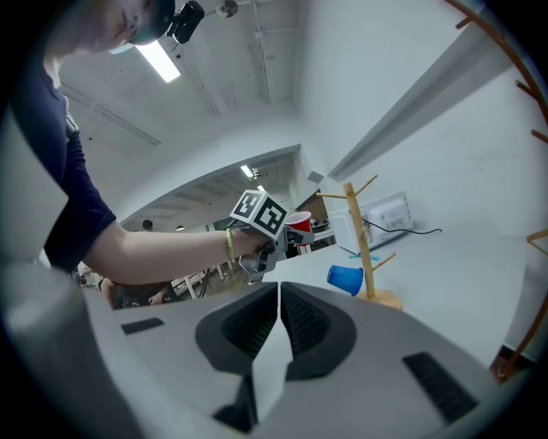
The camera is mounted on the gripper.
Which is more close to camera, the spot at (277, 187) or the spot at (298, 179)? Format: JSON
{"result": "spot at (298, 179)"}

Need depth of the spot at (230, 153) from the camera. Measure in feet. Format: JSON
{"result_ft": 6.4}

What distance is the spot at (384, 184) from the camera at? Measure in feet. Format: JSON
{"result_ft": 3.0}

